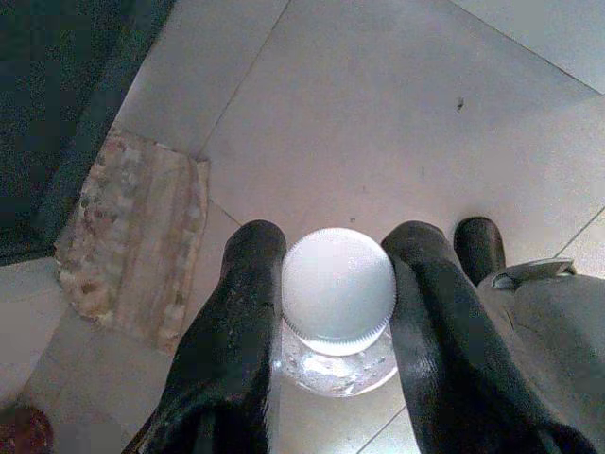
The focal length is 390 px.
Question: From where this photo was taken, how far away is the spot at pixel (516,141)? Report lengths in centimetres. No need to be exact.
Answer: Its depth is about 57 cm.

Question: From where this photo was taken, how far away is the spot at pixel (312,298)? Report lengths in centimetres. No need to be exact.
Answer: Its depth is about 9 cm.

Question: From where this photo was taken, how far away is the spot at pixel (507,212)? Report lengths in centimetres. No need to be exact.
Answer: Its depth is about 59 cm.

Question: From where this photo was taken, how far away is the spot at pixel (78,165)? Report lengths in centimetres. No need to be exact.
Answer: Its depth is about 77 cm.

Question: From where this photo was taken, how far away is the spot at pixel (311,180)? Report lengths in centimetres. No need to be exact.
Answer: Its depth is about 67 cm.

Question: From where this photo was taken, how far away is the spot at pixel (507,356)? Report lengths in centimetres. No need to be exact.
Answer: Its depth is about 6 cm.

